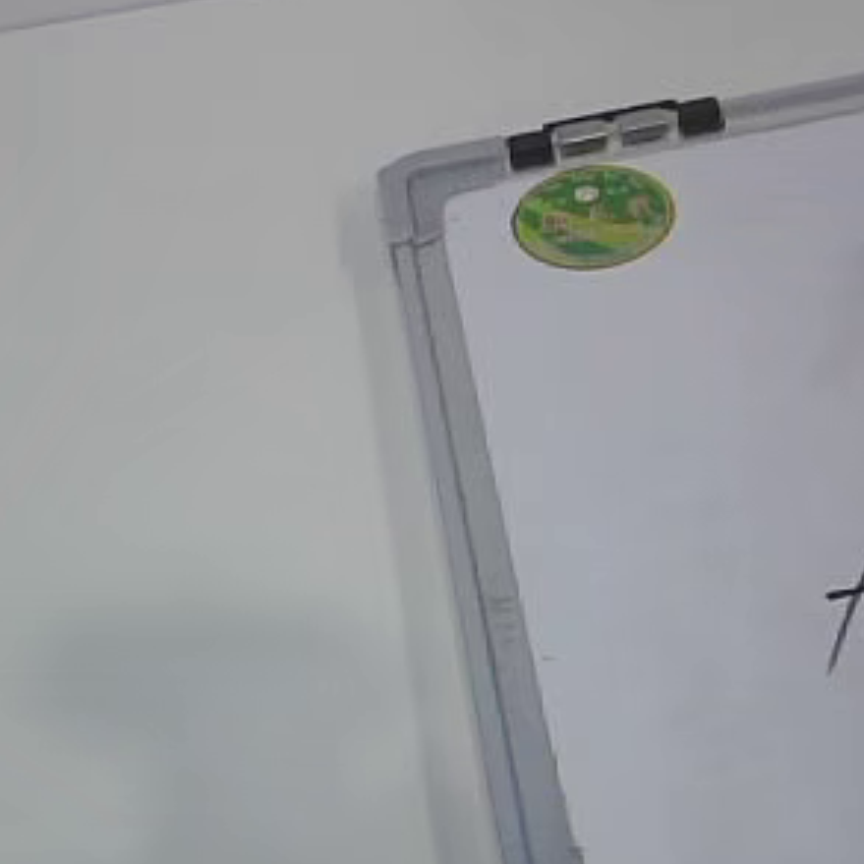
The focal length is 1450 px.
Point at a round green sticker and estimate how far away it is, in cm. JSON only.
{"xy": [591, 216], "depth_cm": 49.3}
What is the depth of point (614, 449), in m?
0.425
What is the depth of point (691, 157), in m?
0.507
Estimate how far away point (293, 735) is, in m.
0.375
